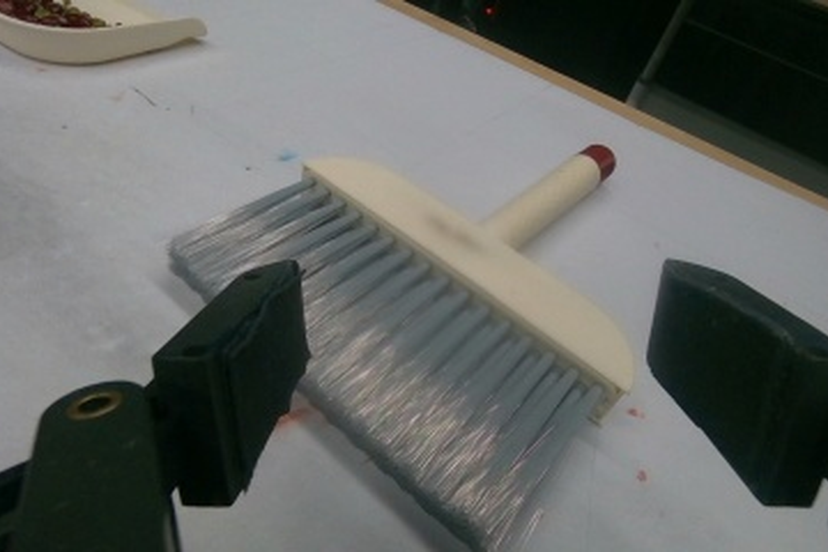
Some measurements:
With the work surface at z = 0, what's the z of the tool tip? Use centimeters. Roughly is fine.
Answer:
7
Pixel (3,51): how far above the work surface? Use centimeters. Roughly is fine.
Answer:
0
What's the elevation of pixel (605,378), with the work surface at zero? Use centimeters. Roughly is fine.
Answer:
2
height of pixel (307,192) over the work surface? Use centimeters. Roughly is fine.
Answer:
2
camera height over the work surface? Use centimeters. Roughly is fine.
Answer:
15
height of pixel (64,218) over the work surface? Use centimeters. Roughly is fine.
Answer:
0
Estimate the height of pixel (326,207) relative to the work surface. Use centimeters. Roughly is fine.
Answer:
2
